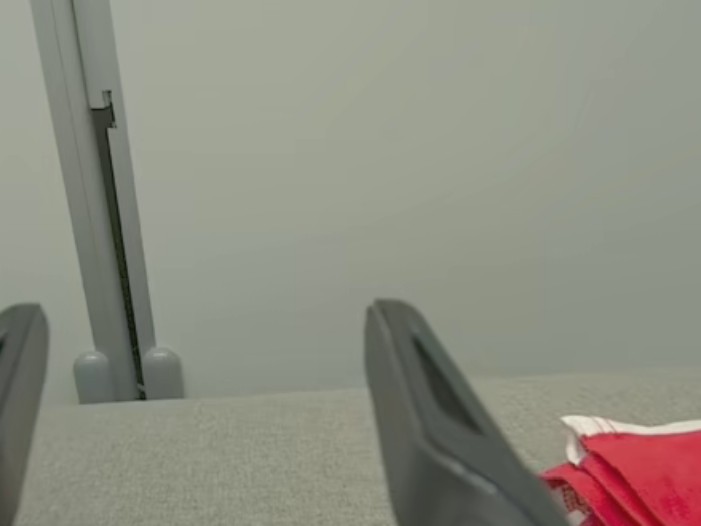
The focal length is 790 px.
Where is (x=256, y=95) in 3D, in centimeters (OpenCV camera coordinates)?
(-8.3, -14.7, 68.6)

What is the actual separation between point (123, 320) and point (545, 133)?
0.426 meters

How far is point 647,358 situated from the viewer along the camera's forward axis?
0.818 metres

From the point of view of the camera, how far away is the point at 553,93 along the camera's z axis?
0.717 meters

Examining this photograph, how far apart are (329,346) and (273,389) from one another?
7.2 centimetres

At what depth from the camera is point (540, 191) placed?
0.747 meters

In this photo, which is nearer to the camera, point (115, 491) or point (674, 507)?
point (674, 507)

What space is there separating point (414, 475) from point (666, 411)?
38.2 cm

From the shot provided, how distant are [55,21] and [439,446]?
659 mm

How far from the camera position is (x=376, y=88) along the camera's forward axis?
0.697 meters

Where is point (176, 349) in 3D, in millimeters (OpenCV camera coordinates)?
(-172, 86, 765)

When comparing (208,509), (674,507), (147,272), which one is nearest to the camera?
(674,507)

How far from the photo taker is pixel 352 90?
69.5 cm

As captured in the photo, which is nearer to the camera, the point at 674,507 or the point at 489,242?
the point at 674,507

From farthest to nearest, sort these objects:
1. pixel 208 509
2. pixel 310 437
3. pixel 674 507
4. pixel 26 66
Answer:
1. pixel 26 66
2. pixel 310 437
3. pixel 208 509
4. pixel 674 507

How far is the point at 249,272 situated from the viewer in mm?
744

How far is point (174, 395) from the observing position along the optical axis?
0.769 m

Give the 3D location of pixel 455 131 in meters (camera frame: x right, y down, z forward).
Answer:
(0.089, -0.115, 0.719)

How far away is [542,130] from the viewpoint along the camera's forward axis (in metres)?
0.727

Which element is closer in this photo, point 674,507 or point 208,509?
point 674,507

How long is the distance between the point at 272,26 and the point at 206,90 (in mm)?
78

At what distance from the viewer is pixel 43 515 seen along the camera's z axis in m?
0.337

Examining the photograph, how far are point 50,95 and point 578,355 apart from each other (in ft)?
1.820
